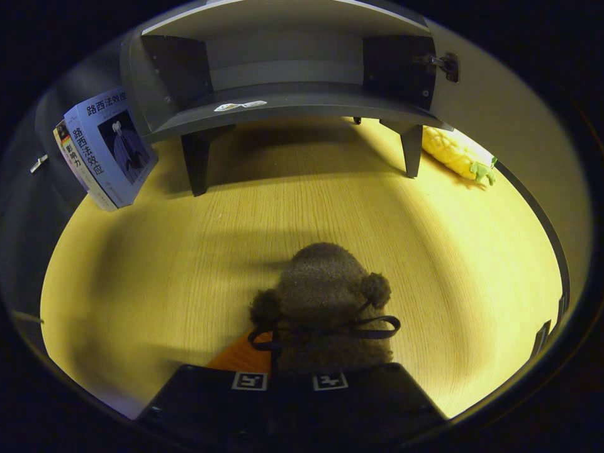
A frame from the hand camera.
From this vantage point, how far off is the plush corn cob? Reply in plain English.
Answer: The range from the camera to the plush corn cob is 26.9 centimetres.
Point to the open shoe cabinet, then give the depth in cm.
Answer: (282, 94), 20.7 centimetres
